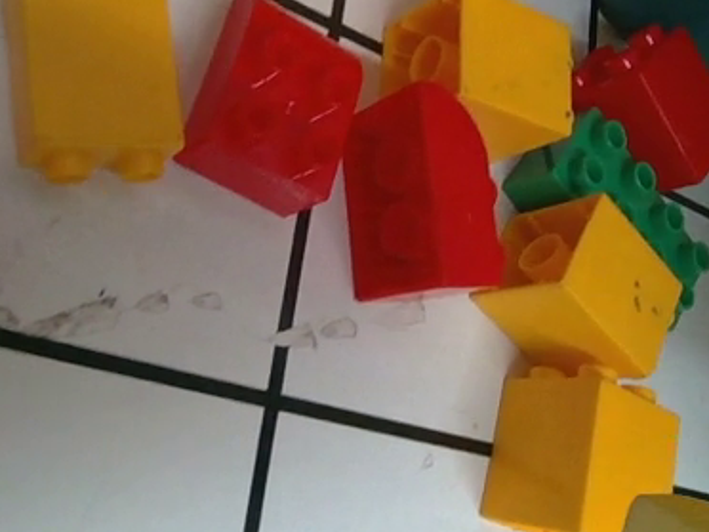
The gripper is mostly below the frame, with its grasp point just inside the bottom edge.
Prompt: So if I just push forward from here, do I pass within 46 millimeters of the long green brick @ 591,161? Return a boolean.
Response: False

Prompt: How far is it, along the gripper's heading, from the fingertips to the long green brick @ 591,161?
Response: About 13.0 centimeters.

